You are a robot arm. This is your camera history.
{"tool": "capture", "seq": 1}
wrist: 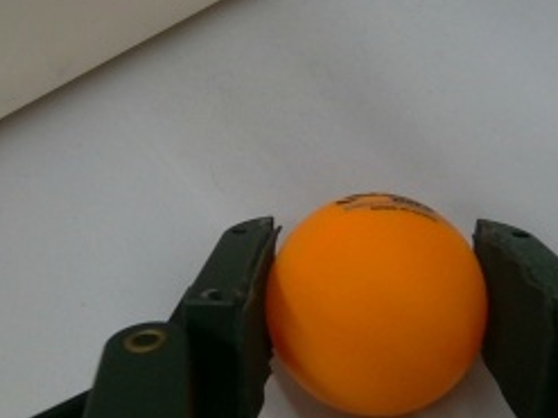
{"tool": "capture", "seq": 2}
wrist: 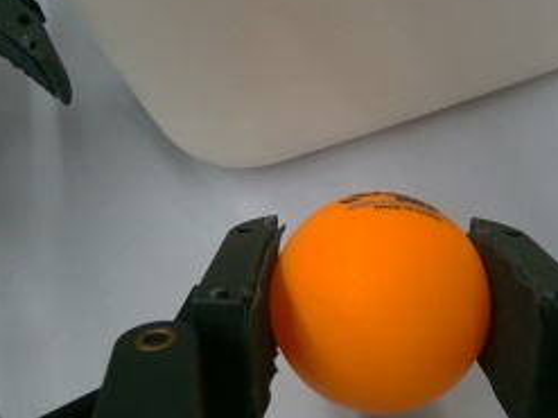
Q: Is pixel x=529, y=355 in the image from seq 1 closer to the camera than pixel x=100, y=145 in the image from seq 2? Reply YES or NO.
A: YES
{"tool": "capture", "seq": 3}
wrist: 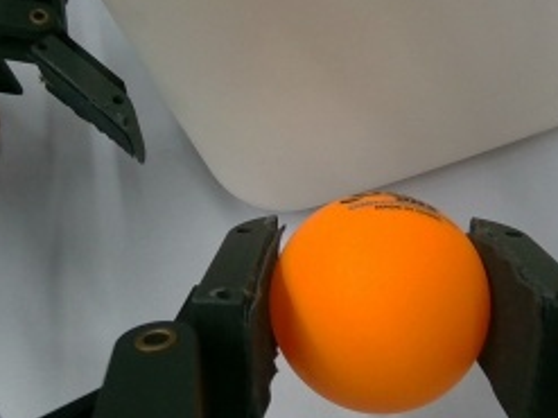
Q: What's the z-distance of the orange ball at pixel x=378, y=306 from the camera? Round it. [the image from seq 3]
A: roughly 6 cm
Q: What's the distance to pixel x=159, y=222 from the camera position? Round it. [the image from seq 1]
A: roughly 13 cm
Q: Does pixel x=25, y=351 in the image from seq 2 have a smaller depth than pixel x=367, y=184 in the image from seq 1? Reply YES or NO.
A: NO
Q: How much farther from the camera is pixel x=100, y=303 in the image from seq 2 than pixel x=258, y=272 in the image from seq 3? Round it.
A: 9 cm
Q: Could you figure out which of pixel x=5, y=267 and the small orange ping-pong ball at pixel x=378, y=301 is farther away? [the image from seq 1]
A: pixel x=5, y=267
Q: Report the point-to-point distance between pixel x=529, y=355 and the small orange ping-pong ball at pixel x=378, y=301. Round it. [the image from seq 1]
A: roughly 2 cm
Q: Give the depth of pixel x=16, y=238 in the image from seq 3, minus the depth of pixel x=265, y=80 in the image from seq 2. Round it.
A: 9 cm
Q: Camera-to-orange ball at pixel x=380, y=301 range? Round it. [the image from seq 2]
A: roughly 7 cm
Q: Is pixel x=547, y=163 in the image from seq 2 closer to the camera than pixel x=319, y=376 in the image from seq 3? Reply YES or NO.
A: NO
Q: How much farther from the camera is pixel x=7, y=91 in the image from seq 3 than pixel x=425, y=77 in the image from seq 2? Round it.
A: 5 cm
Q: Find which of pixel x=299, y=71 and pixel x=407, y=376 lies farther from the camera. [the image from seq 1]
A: pixel x=299, y=71
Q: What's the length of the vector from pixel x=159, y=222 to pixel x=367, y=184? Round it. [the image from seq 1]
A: roughly 5 cm
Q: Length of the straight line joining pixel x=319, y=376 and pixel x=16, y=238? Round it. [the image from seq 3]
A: roughly 19 cm
